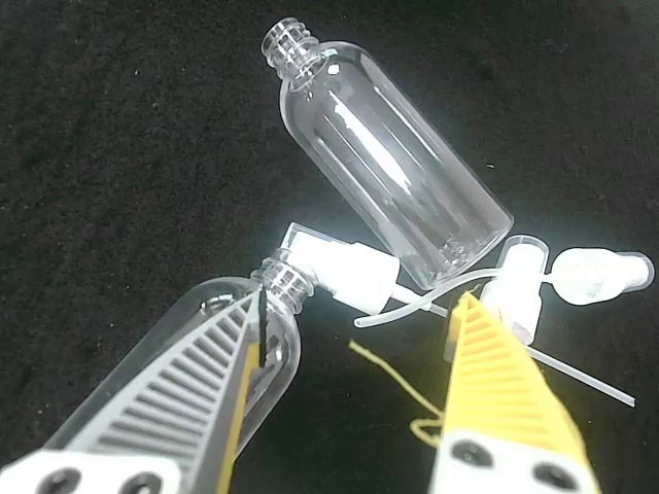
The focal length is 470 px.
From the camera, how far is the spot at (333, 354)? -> 0.177m.
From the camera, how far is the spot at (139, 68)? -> 0.196m.
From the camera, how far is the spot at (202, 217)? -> 0.182m.
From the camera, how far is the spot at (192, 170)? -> 0.187m.
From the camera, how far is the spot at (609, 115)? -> 0.251m.
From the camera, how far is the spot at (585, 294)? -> 0.197m.
